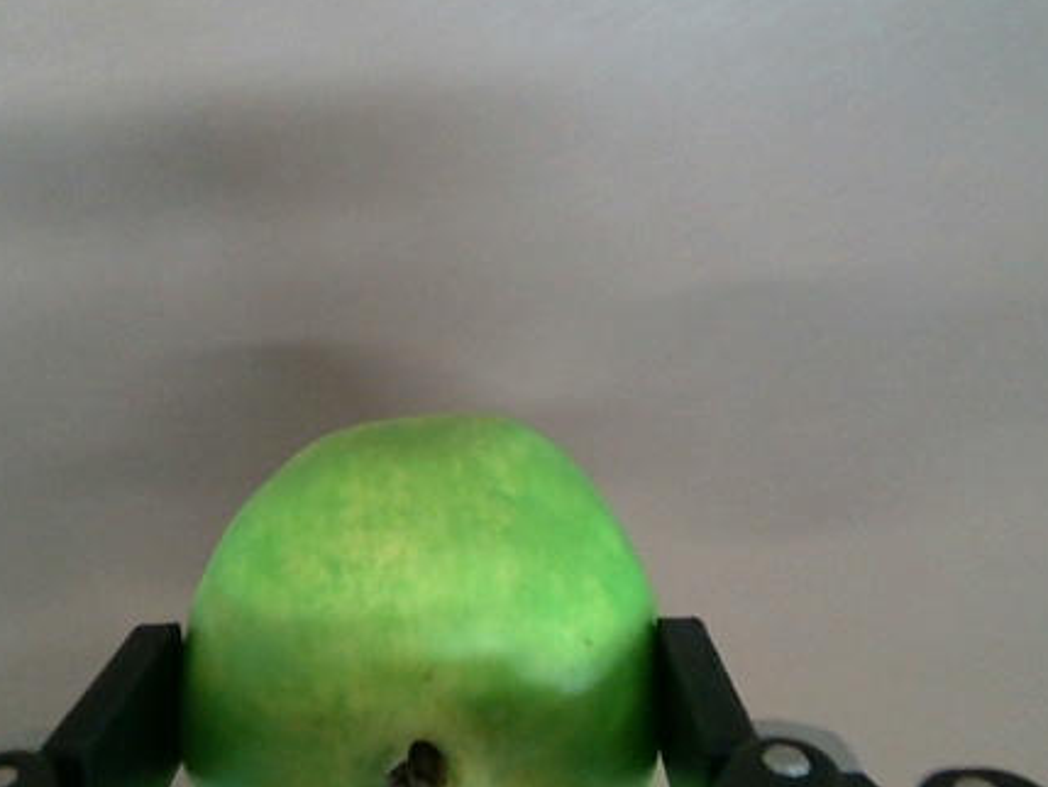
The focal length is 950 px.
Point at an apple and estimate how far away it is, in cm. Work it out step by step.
Location: (418, 692)
Edge pixels: (186, 651), (651, 651)
Size in the image = 651 - 186 = 465 px
Physical size ≈ 7.0 cm
Distance from the camera = focal length × physical size / size in the image = 950 × 7.0 / 465 = 14.3 cm
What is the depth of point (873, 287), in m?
0.264
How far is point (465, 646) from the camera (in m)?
0.132
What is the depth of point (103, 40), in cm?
24.7
